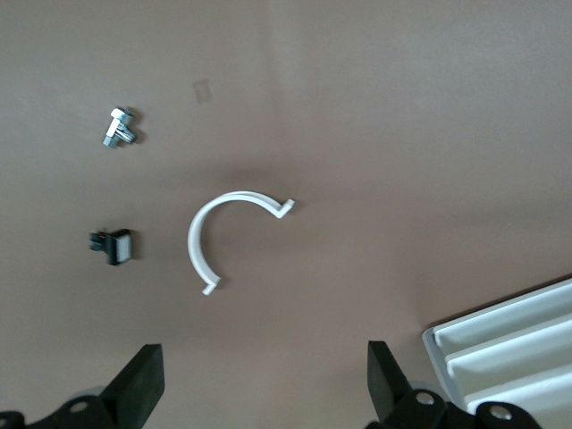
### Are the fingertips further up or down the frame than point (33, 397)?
up

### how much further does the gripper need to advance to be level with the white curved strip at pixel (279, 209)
32.8 centimeters

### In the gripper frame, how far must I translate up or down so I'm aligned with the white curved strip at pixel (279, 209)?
4.6 centimeters up

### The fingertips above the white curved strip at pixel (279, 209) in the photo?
no

